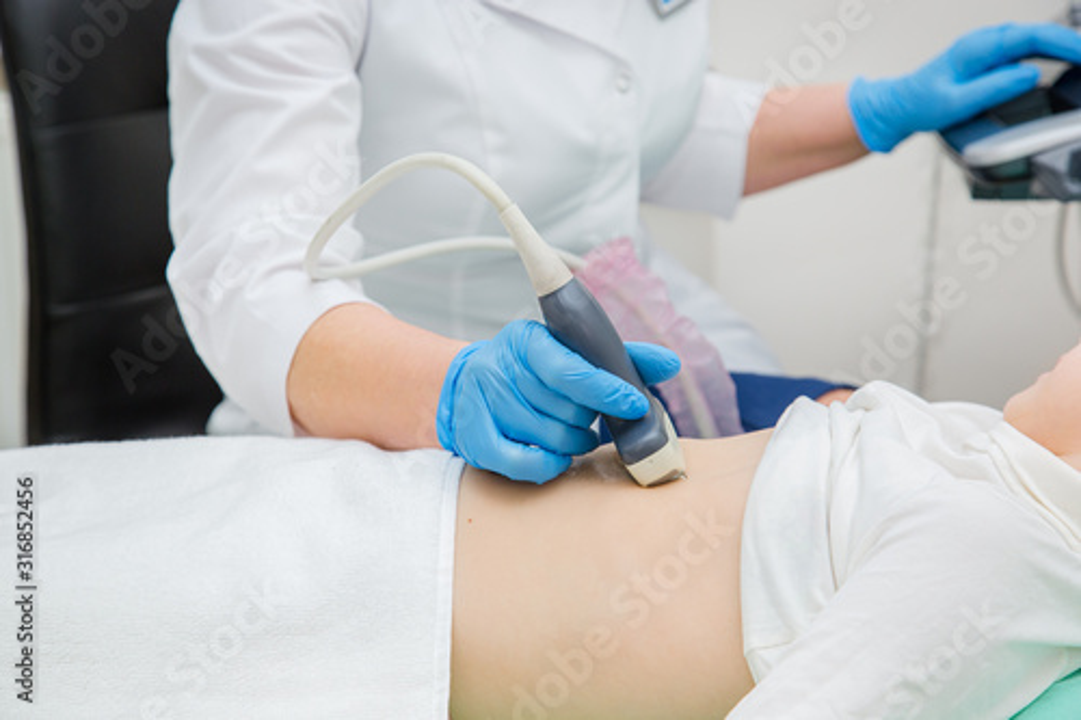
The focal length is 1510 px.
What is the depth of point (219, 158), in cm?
98.6
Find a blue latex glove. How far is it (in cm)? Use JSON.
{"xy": [535, 401], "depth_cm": 80.7}
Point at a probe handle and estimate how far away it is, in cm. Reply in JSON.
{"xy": [612, 357], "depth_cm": 78.1}
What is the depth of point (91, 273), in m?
1.202
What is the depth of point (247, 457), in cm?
85.8
